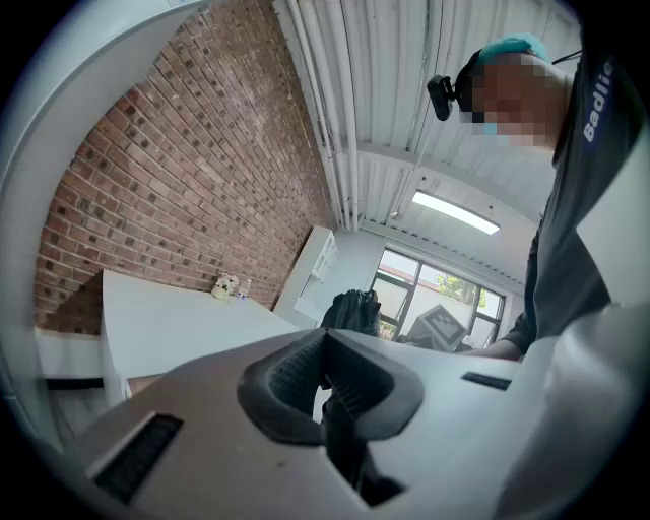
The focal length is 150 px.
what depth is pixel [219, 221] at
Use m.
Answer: roughly 0.883 metres
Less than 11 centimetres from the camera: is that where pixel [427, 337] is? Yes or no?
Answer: no
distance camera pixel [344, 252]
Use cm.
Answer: roughly 320.8 centimetres
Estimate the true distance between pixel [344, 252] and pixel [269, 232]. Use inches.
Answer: roughly 80.5 inches
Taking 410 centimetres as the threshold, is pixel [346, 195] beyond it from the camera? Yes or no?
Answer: no
